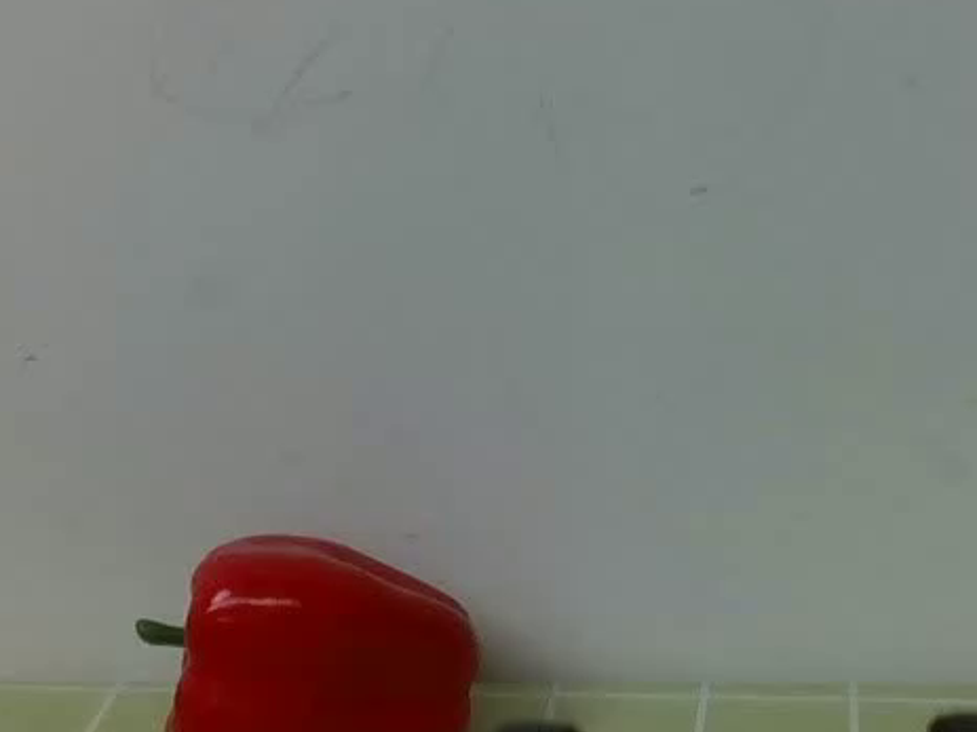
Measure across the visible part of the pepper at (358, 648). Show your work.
Real span ≈ 8.8 cm
Edges: (177, 694), (469, 620)
Span in pixels = √((469 − 177)² + (694 − 620)²) = 301 px
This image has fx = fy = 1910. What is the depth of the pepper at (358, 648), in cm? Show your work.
Distance from the camera = focal length × real span ÷ span in pixels = 1910 × 8.8 ÷ 301 = 55.8 cm
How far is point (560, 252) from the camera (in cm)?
58.2
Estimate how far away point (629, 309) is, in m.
0.588
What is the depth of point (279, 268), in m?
0.591
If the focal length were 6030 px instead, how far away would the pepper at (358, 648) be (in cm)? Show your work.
Distance from the camera = focal length × real span ÷ span in pixels = 6030 × 8.8 ÷ 301 = 176.3 cm
